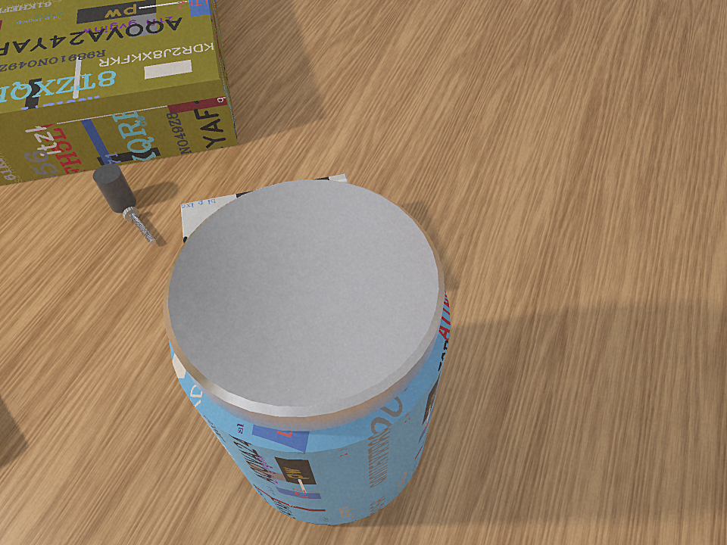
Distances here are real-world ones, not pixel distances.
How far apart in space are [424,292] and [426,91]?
0.29 m

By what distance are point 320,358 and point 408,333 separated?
2.5 cm

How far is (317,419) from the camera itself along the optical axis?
145 mm

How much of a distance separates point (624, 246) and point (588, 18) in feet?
0.78

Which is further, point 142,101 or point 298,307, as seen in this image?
point 142,101

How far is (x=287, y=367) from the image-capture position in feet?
0.48

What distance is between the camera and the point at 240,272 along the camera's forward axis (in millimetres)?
165

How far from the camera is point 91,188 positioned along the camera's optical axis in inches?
14.34

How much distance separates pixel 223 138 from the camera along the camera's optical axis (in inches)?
14.83

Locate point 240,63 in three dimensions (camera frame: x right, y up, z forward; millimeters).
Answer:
(-96, 163, 436)

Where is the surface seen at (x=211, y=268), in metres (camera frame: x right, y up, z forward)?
(-0.045, 0.001, 0.166)

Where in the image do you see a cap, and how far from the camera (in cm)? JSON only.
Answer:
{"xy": [114, 188], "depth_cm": 33.5}

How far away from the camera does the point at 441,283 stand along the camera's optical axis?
0.16m

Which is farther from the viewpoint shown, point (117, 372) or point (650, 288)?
point (650, 288)

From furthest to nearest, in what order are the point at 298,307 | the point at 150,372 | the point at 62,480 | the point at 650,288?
the point at 650,288
the point at 150,372
the point at 62,480
the point at 298,307

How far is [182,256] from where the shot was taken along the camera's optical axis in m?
0.17

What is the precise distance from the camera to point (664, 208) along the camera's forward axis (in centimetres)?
34.7

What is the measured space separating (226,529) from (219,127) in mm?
244
